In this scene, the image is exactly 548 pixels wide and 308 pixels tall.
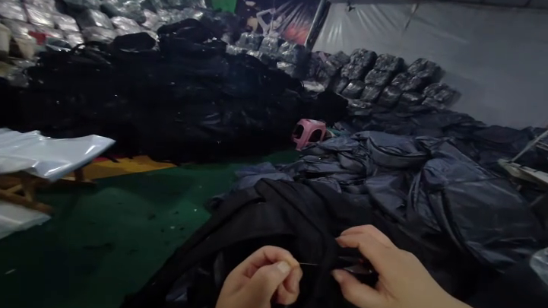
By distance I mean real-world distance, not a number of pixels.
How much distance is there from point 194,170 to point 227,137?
0.427m

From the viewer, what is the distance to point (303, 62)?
15.864 feet

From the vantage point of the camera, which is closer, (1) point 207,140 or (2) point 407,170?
(2) point 407,170

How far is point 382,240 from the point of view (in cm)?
23.6

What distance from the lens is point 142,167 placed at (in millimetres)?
1792

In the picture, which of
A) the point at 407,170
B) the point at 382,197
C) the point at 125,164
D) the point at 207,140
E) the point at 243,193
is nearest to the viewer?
the point at 243,193

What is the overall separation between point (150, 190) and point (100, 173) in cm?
34.9

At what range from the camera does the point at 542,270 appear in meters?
0.581

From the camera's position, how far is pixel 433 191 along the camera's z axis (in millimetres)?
1040

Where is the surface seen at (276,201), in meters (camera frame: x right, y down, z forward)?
(0.004, 0.093, 0.354)

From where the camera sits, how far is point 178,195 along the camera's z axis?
1.462 metres

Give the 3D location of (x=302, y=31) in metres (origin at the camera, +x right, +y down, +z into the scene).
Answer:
(0.657, -3.617, 5.391)

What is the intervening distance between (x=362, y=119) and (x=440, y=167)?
2.905 metres

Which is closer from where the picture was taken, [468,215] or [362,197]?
[468,215]

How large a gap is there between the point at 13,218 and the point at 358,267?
1429 millimetres

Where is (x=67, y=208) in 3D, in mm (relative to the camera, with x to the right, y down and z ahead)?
(-947, 334, 1187)

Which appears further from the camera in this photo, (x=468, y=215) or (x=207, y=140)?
(x=207, y=140)

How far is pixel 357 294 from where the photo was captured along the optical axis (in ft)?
0.663

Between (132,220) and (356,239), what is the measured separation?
126.6 cm

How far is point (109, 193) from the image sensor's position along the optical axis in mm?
1365

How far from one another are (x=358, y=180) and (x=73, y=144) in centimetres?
151.6

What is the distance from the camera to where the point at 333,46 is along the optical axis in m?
5.187

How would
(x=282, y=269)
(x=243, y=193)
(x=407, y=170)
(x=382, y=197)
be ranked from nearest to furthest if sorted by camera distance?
(x=282, y=269)
(x=243, y=193)
(x=382, y=197)
(x=407, y=170)
